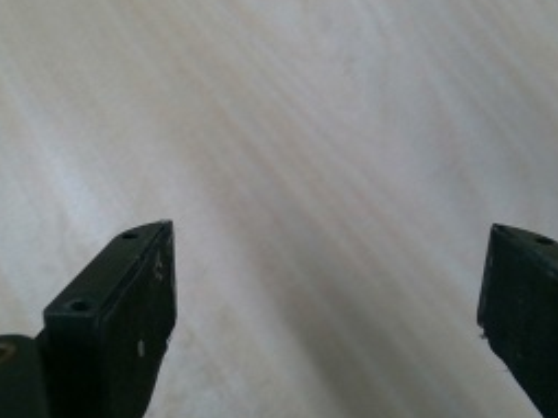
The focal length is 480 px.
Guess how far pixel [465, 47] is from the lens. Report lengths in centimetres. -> About 15.4 cm.
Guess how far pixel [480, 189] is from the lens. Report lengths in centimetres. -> About 14.7 cm.
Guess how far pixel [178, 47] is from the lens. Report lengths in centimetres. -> About 16.5 cm.
